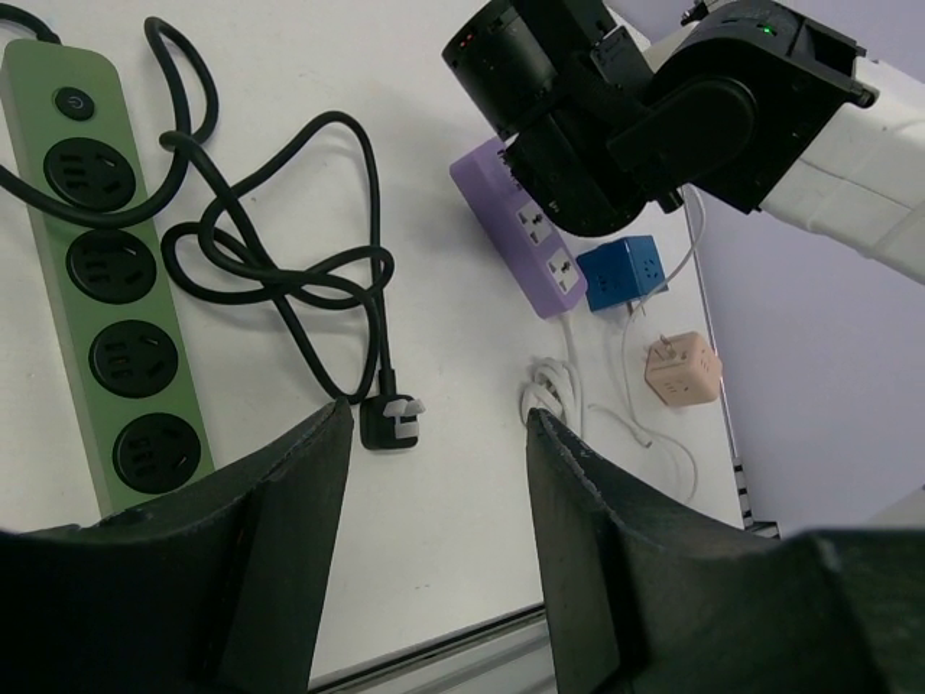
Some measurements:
How far is the black plug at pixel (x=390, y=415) from the fingertips along the camera's axes (x forward, y left, z up)? Express x, y, z in inches as the signed offset from the fingertips to it. (8.2, 1.5, -0.9)
